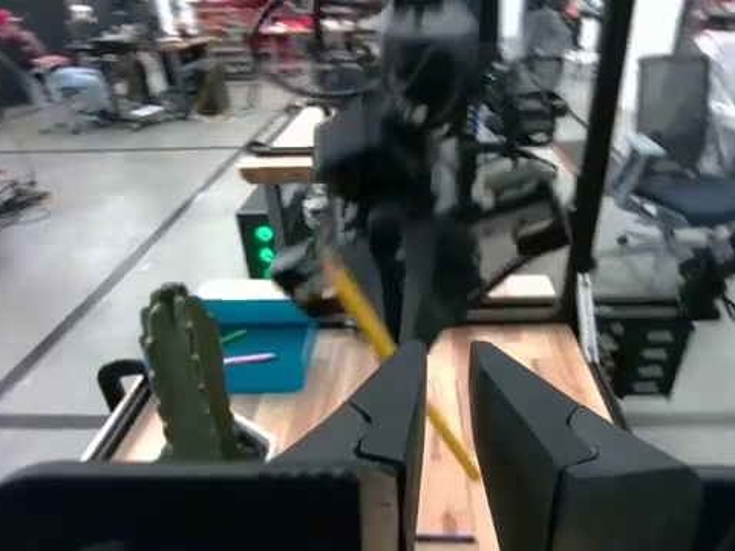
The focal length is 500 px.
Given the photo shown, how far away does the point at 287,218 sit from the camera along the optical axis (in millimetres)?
2201

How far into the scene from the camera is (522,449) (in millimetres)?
71

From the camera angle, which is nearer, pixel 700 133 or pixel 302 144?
pixel 302 144

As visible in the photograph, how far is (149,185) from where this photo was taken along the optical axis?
455.3 cm

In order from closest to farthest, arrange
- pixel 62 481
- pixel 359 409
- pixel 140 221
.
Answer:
1. pixel 62 481
2. pixel 359 409
3. pixel 140 221

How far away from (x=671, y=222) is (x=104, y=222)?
3779 millimetres

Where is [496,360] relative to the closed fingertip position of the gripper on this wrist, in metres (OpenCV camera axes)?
(0.005, -0.004, -0.016)

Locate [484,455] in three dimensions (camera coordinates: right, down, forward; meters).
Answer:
(0.022, 0.034, 0.091)

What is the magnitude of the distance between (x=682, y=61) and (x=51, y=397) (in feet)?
11.07

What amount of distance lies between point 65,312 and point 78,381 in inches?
26.79

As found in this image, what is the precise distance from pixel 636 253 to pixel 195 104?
601.5 centimetres

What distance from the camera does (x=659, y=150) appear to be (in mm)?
2178

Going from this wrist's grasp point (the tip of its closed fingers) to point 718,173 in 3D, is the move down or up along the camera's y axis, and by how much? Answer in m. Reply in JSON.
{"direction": "up", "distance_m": 0.577}

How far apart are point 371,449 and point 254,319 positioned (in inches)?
36.95

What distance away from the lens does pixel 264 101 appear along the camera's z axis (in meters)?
7.05

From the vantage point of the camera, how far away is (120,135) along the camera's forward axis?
20.390ft

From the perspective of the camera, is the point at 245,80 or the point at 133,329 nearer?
the point at 133,329

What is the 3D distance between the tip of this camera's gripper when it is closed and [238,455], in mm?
504

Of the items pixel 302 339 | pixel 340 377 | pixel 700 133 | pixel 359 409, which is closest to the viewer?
pixel 359 409

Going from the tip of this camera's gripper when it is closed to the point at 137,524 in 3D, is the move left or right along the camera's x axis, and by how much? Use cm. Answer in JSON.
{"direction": "left", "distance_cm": 3.6}

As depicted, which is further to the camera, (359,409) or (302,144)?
(302,144)

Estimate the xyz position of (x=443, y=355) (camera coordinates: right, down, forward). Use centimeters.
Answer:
(13.6, 14.3, 87.6)

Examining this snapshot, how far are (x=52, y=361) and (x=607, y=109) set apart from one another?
2.59 m

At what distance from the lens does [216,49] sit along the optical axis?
7112 millimetres

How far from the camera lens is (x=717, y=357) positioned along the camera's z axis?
6.759 ft

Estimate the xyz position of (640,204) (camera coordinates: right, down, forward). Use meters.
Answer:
(1.432, -0.374, 2.480)

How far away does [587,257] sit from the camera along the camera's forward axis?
2.749ft
